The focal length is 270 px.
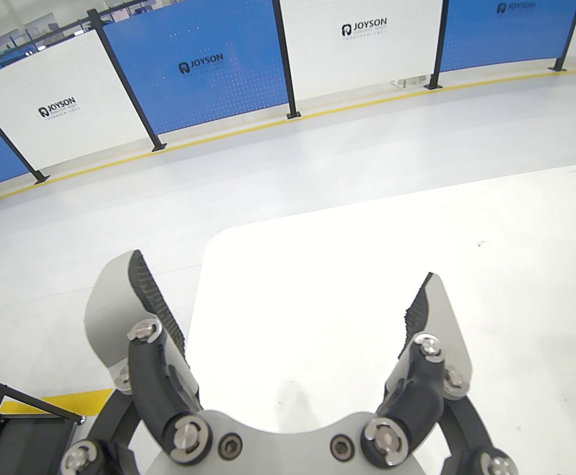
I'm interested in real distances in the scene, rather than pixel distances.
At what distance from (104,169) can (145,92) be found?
2.716 ft

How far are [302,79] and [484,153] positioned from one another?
1.655 meters

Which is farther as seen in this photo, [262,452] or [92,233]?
[92,233]

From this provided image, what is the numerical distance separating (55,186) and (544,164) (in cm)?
393.9

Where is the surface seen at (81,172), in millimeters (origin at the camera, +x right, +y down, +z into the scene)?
(-2083, -663, 2622)

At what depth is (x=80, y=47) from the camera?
207.0cm

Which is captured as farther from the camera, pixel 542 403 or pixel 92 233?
pixel 92 233

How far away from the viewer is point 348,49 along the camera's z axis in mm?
2433

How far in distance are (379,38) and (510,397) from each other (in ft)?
9.751

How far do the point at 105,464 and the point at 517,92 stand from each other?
3.393m

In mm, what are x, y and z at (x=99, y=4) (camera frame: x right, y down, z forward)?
(-1612, -2009, 2231)

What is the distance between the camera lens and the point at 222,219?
1.639 m

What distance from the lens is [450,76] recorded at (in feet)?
8.955

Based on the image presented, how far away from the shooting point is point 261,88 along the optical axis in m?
2.485

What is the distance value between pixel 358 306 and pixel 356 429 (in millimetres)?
254

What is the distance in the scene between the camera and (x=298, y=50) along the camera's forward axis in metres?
2.372

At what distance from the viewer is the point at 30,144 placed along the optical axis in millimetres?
2408

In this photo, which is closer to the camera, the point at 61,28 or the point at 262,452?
the point at 262,452

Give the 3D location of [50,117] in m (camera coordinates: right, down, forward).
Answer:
(-2.143, -1.093, 2.320)

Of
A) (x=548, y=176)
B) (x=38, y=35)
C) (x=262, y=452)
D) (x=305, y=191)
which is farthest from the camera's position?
(x=38, y=35)

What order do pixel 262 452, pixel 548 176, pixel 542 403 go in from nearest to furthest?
pixel 262 452
pixel 542 403
pixel 548 176

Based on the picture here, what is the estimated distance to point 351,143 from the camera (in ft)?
6.826

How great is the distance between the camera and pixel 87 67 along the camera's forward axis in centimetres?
216.0
